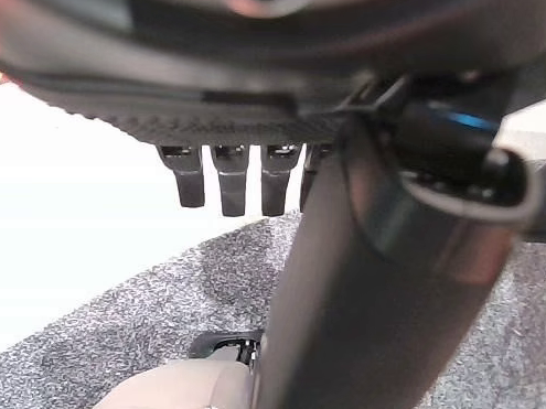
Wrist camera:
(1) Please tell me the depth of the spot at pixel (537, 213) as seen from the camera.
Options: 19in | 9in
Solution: 19in
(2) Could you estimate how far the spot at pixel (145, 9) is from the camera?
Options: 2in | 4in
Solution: 2in
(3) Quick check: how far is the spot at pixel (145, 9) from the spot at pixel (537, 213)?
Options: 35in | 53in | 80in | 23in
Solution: 23in
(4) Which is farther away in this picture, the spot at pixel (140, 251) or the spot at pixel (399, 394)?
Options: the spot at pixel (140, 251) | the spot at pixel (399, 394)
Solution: the spot at pixel (140, 251)
